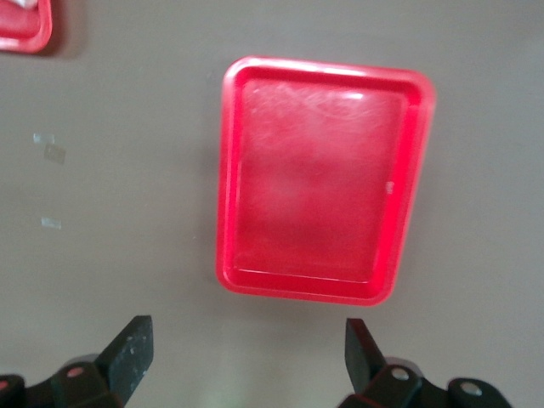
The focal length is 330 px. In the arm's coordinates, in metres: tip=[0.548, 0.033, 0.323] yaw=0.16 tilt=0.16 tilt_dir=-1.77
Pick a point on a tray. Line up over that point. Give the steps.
Tray: at (324, 139)
Where the gripper would land: (276, 187)
Gap right in the picture ≈ 0.067 m
Gap up in the picture ≈ 0.069 m
Picture right, in the arm's axes = (cos(yaw), sin(yaw)) = (cos(0.16), sin(0.16)) = (0.987, 0.159)
Picture up, in the arm's axes = (-sin(yaw), cos(yaw)) = (-0.159, 0.987)
Move = gap right × picture right + gap up × picture up = 0.067 × (0.987, 0.159) + 0.069 × (-0.159, 0.987) = (0.055, 0.079) m
Target = tip + move = (0.548, 0.033) + (0.055, 0.079) = (0.603, 0.112) m
Length of the move = √(0.055² + 0.079²) = 0.096 m
Lined up to begin with (within 0.02 m)? 0.096 ≥ 0.02, so no
